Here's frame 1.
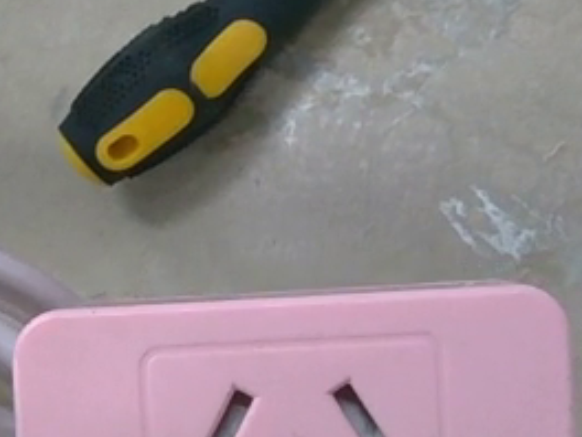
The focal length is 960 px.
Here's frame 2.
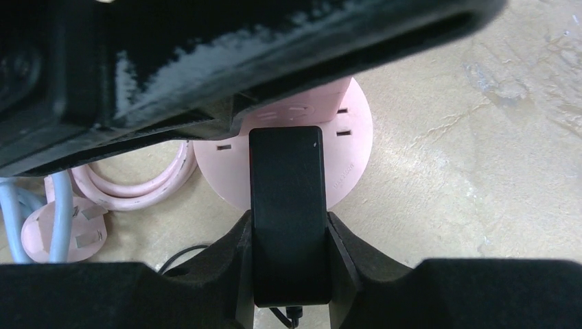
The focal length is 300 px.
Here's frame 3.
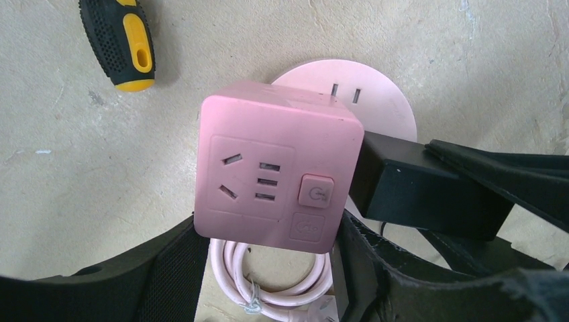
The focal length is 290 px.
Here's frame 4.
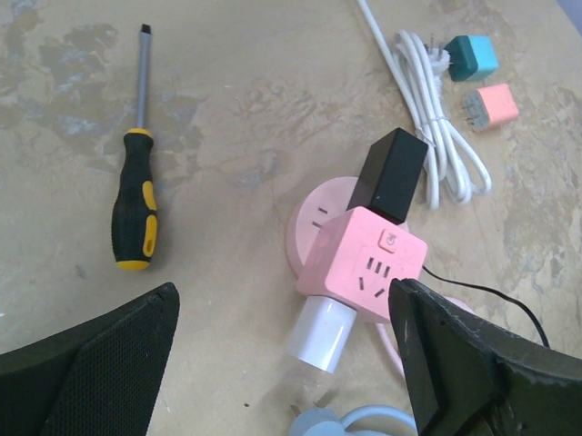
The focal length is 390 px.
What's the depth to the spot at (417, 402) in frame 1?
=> 10 cm
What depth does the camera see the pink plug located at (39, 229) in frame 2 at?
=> 15 cm
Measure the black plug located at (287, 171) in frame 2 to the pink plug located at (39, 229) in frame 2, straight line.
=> 13 cm
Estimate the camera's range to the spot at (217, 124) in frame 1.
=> 27 cm
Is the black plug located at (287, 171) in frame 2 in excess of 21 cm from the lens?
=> No
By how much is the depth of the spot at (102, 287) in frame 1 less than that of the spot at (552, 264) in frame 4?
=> 12 cm
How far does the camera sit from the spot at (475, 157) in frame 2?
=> 19 cm
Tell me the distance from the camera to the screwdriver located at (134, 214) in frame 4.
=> 27 cm
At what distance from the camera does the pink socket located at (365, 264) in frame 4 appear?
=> 24 cm
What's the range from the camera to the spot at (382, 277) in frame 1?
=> 24 cm
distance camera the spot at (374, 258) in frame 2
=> 9 cm
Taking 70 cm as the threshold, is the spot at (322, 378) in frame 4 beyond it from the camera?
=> No
